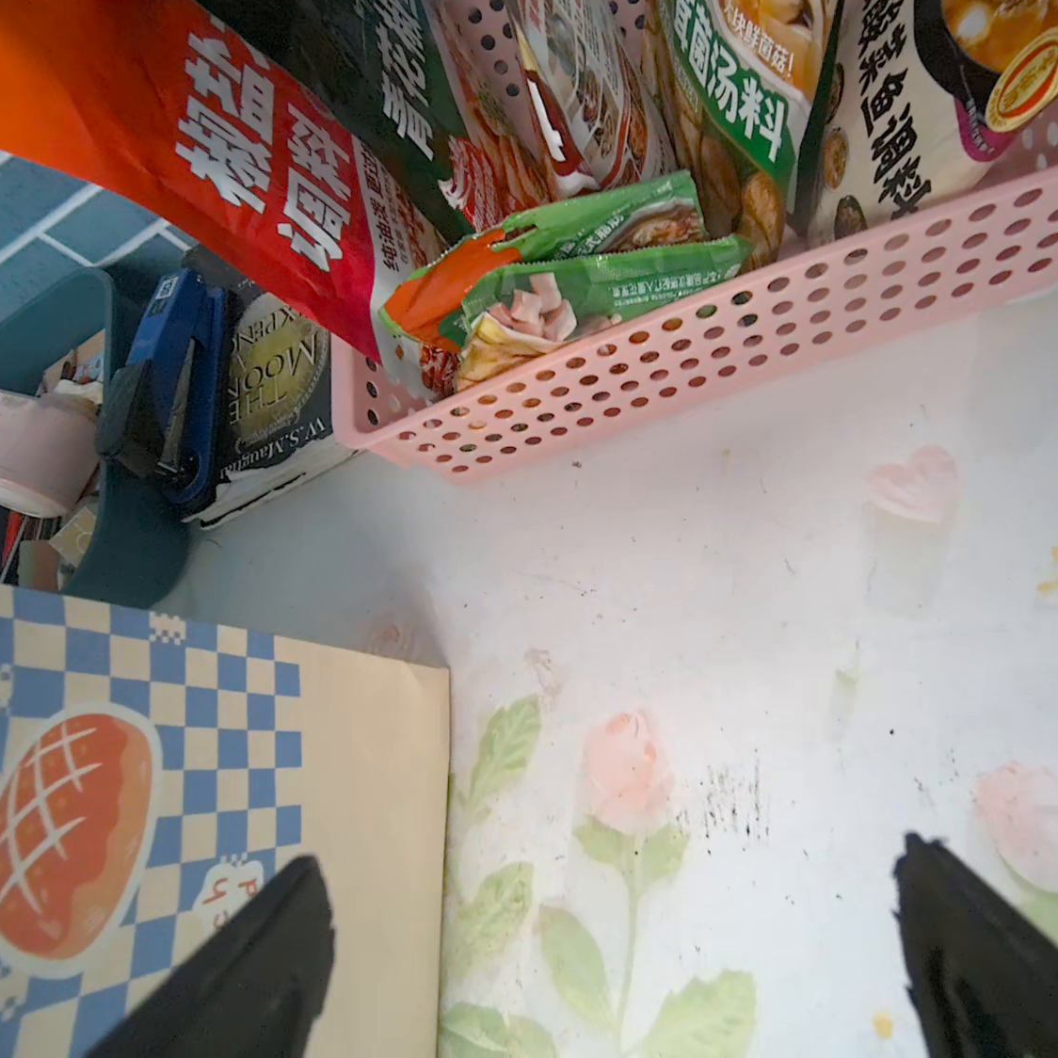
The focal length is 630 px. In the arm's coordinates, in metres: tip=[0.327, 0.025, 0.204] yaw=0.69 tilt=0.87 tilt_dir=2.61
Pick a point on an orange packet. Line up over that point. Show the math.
Orange packet: at (129, 124)
Where the gripper would land: (774, 802)
Gap right in the image ≈ -0.145 m
Gap up in the image ≈ 0.179 m
Image right, in the arm's axes = (cos(yaw), sin(yaw)) = (cos(0.69), sin(0.69)) = (0.771, 0.637)
Image up, in the arm's axes = (-sin(yaw), cos(yaw)) = (-0.637, 0.771)
Move = gap right · image right + gap up · image up = -0.145 · (0.771, 0.637) + 0.179 · (-0.637, 0.771) = (-0.226, 0.046) m
Target = tip + move = (0.327, 0.025) + (-0.226, 0.046) = (0.101, 0.071) m
Distance to move = √((-0.226)² + 0.046²) = 0.231 m
Lined up already (within 0.02 m)? 0.231 ≥ 0.02, so no
